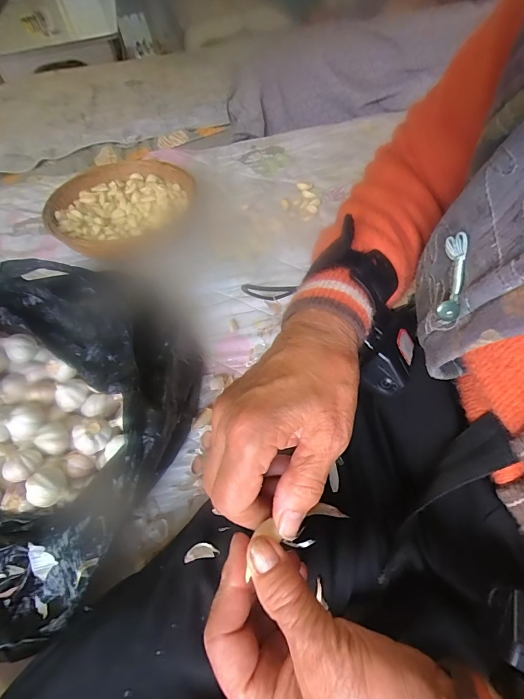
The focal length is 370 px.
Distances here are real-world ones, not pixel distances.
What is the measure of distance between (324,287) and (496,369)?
9.7 centimetres

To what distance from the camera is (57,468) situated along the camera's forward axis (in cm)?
36.9

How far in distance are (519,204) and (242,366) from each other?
366 millimetres

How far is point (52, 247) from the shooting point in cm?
63.1

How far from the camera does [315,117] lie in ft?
2.927

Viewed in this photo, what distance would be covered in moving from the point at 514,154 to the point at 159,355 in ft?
1.246

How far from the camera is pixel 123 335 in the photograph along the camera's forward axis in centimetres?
41.1

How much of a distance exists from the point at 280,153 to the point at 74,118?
2.115ft

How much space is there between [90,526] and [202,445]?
13.2cm

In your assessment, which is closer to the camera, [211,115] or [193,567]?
[193,567]

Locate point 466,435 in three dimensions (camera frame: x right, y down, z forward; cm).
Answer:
(11.8, 5.0, 21.3)

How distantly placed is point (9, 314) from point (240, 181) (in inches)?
19.63

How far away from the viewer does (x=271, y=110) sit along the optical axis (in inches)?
34.00

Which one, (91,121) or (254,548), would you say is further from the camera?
(91,121)

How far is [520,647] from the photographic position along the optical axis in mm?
154

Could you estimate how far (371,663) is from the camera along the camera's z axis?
0.461ft

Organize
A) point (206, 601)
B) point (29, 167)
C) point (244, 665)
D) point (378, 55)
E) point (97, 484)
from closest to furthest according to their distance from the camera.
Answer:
1. point (244, 665)
2. point (206, 601)
3. point (97, 484)
4. point (378, 55)
5. point (29, 167)

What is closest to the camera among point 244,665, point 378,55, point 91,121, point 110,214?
point 244,665

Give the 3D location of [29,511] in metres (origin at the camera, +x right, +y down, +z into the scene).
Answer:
(-0.226, 0.156, 0.356)

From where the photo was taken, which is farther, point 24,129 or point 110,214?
point 24,129

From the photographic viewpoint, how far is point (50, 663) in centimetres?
24.5

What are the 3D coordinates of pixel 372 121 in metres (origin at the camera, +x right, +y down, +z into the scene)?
(0.257, -0.531, 0.856)

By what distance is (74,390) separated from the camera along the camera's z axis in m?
0.419
